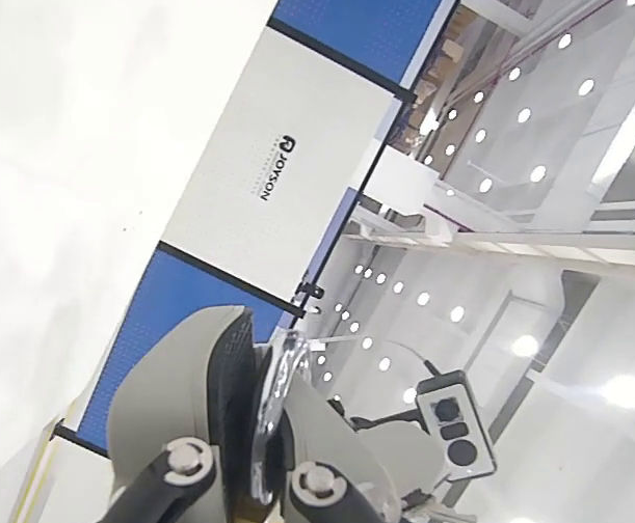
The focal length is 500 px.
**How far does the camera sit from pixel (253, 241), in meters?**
3.212 meters, roughly.

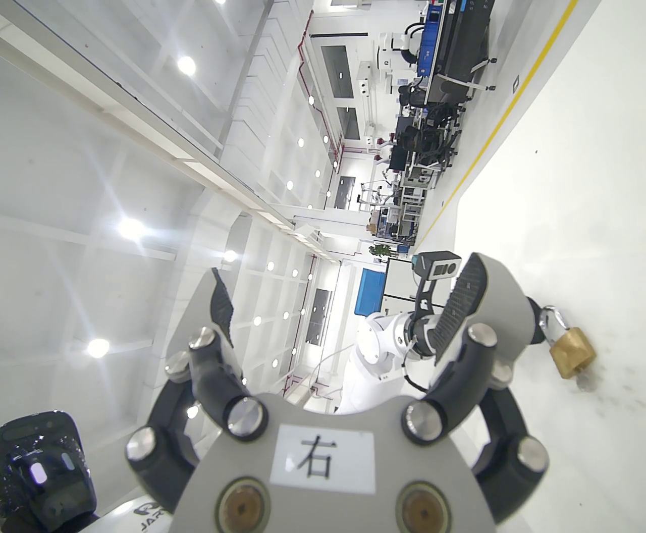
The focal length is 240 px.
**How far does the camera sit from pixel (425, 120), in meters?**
3.997 meters, roughly.

